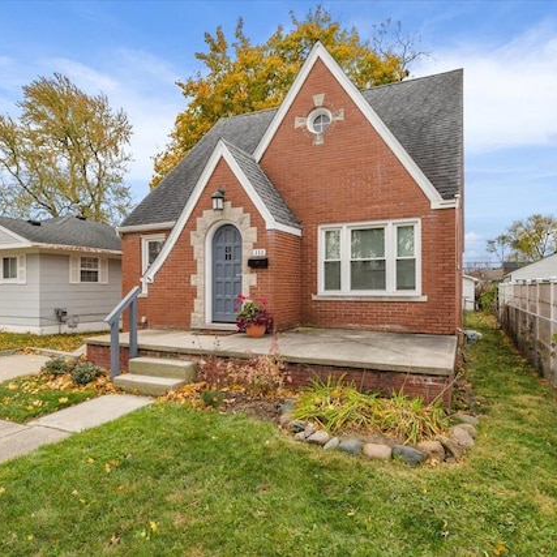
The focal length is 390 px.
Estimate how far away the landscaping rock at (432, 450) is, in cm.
414.6
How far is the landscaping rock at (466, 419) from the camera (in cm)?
502.7
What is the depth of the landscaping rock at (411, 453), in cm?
400.4
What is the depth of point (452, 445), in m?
4.21
